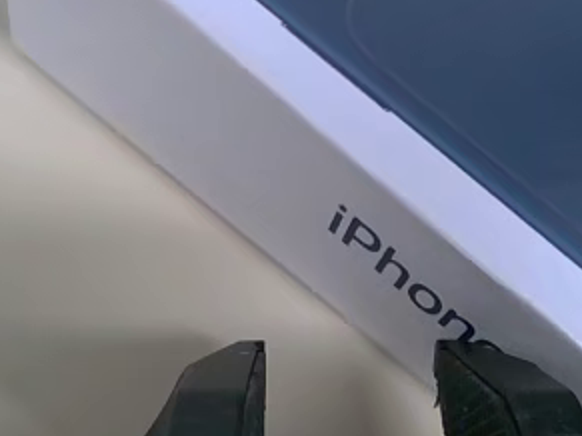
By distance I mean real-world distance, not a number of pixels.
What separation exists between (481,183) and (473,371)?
0.070 feet

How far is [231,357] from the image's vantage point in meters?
0.089

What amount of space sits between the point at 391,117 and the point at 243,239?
0.129 feet

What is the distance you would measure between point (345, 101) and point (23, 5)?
5.6 centimetres

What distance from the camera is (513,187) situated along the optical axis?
0.091m

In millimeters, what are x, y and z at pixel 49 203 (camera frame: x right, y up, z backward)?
(-37, 2, -120)

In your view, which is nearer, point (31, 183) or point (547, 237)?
point (547, 237)

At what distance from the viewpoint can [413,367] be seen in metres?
0.112

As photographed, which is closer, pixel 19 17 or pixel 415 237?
pixel 415 237

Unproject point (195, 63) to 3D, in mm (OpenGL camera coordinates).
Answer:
(-11, 18, -96)

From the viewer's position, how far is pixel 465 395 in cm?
8.7

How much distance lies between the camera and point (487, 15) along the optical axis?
10.1 cm

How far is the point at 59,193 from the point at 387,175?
0.057 meters

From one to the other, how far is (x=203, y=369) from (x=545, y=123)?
0.165 ft

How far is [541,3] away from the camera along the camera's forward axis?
10.4 centimetres

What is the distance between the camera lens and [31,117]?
5.01 inches

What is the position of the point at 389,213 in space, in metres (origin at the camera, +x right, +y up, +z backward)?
(0.011, 0.000, -0.089)

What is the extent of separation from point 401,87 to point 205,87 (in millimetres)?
24

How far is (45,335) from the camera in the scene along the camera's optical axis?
108mm

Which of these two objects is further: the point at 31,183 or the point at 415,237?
the point at 31,183

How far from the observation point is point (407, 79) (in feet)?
0.309
